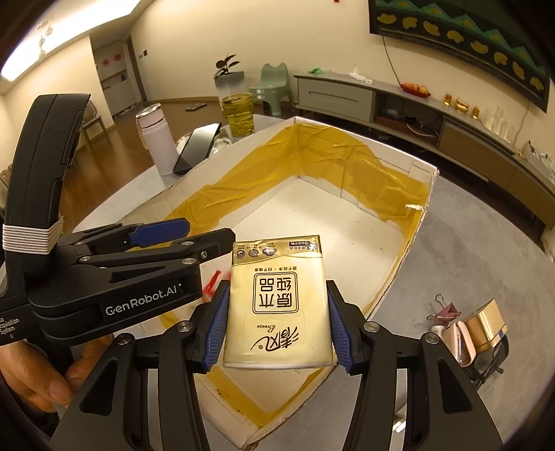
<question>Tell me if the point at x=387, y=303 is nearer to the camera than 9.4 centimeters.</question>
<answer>No</answer>
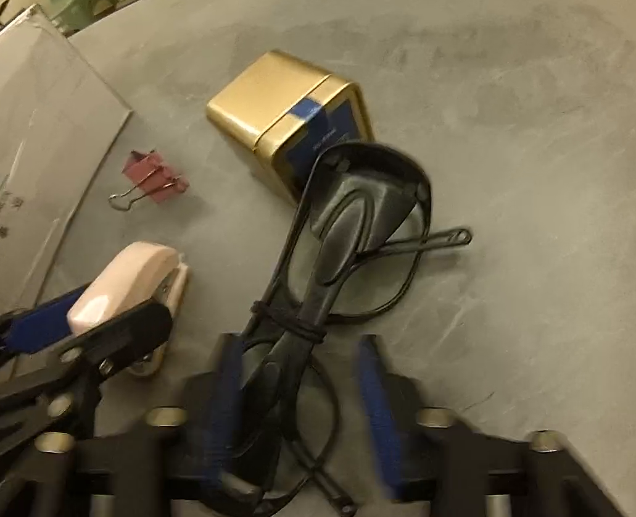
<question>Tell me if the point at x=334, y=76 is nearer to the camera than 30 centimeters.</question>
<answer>Yes</answer>
